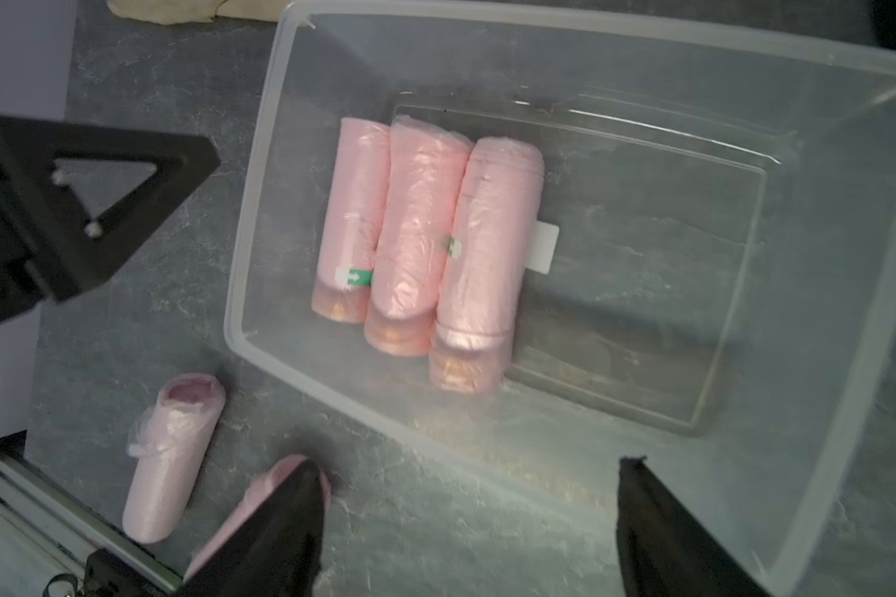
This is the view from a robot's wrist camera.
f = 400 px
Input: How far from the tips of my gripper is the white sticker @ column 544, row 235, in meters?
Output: 0.185
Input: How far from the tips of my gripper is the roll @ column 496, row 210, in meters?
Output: 0.144
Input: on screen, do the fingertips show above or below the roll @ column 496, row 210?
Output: below
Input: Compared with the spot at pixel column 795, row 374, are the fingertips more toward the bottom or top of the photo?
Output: bottom
